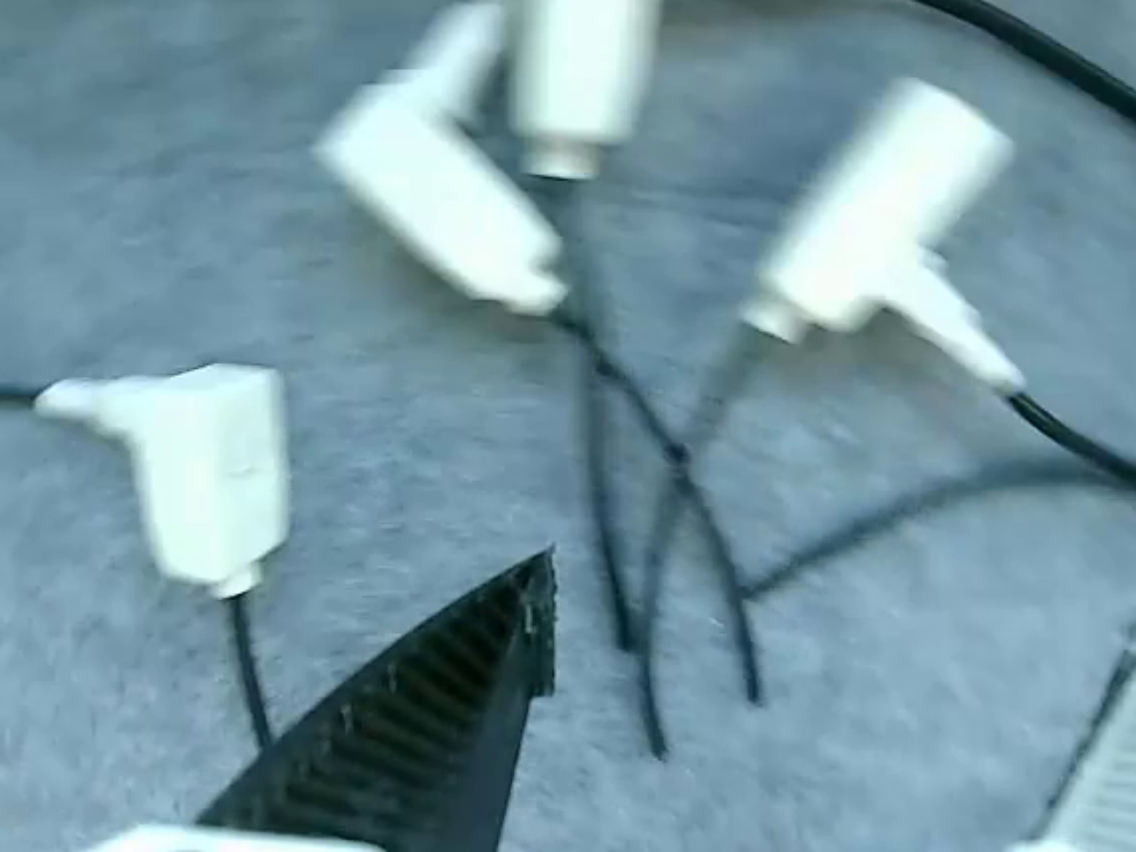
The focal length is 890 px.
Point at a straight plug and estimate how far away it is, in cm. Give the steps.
Location: (872, 205)
Edge pixels: (893, 310), (942, 90)
Size in pixels = sqrt((942 - 893)^2 + (310 - 90)^2) = 225 px
True size: about 4.2 cm
Depth = focal length * true size / size in pixels = 890 * 4.2 / 225 = 16.6 cm
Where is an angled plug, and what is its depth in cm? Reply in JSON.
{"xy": [211, 467], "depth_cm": 20.5}
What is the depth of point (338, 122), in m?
0.206
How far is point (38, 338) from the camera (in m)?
0.229
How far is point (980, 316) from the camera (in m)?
0.206
